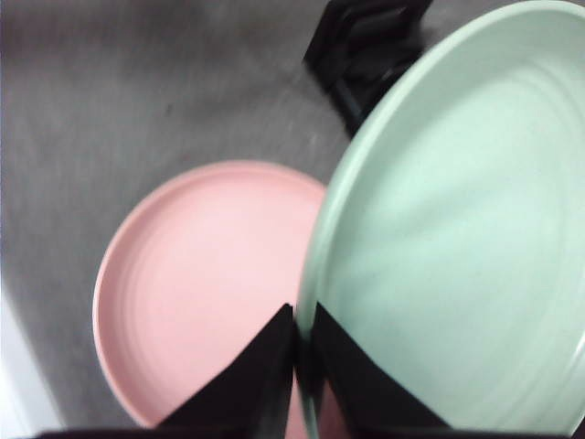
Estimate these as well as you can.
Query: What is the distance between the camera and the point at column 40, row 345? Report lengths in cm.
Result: Somewhere near 27.6cm.
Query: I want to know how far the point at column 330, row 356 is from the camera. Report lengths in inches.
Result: Approximately 3.5in.
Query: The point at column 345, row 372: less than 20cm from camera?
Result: yep
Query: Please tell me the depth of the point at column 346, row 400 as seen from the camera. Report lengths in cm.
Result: The depth is 7.3cm.
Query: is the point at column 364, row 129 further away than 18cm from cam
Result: nope
